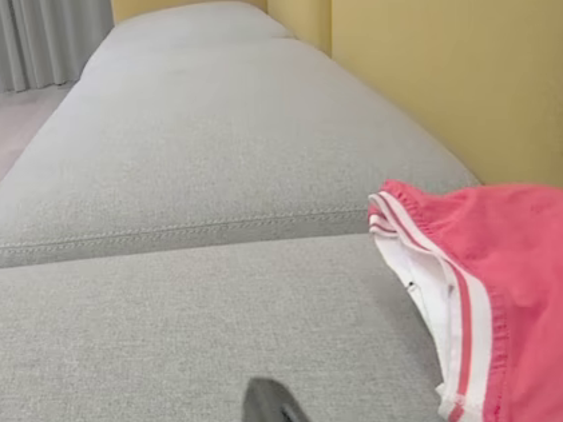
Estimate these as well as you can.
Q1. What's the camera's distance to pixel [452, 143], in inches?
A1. 34.7

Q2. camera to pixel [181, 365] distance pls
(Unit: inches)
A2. 12.8

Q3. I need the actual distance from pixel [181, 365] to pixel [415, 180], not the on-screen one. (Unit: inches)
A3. 16.8

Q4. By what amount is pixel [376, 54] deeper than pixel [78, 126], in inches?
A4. 11.9

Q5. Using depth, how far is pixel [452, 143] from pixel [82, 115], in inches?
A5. 20.5

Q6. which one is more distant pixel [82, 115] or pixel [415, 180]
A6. pixel [82, 115]

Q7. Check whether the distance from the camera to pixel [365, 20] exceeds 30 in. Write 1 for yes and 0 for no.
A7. 1

